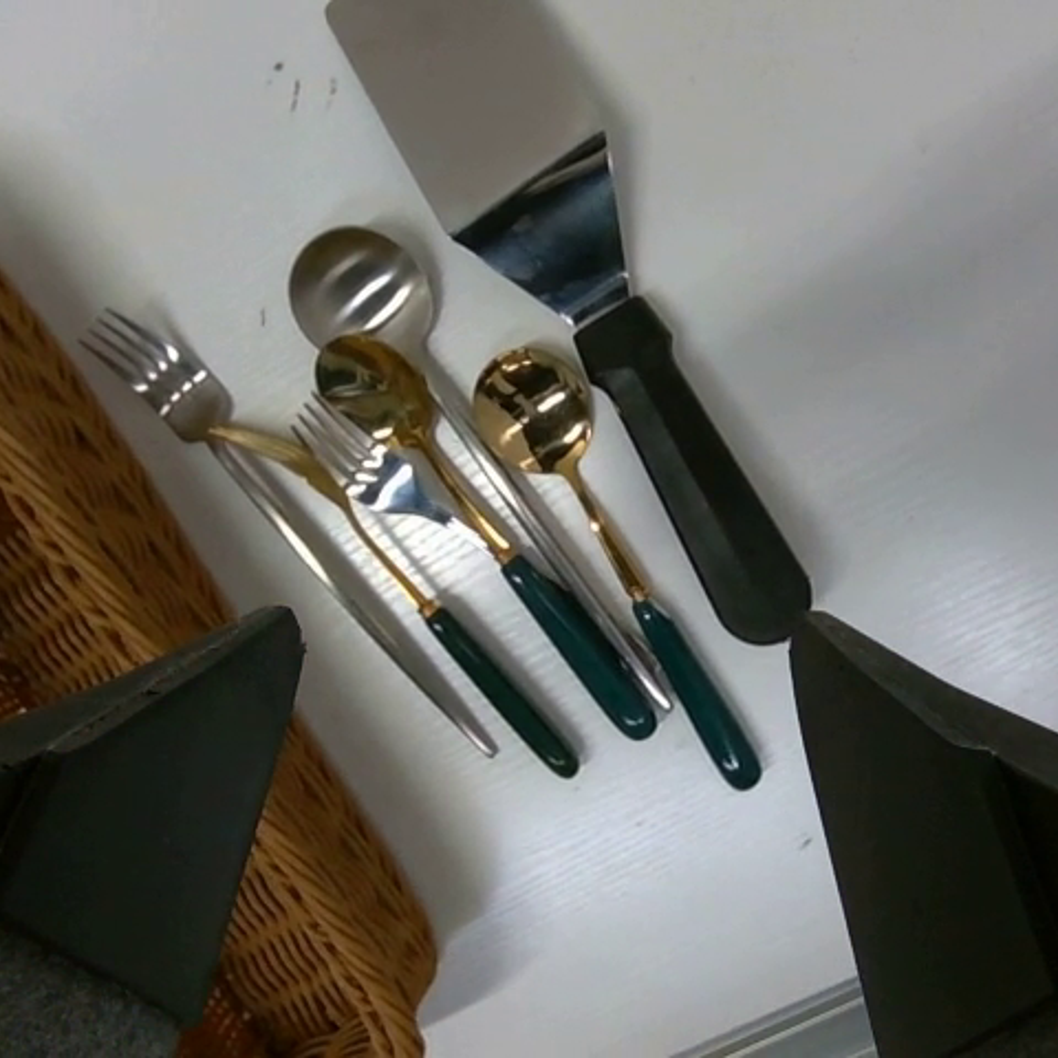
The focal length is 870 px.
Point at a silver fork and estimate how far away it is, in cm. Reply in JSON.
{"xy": [190, 397], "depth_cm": 33.2}
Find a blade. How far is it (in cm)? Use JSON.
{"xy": [474, 87], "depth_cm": 30.0}
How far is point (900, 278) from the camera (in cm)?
29.4
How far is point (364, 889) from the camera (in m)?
0.329
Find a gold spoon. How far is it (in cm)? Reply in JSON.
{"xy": [527, 397], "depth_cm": 29.9}
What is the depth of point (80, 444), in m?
0.322
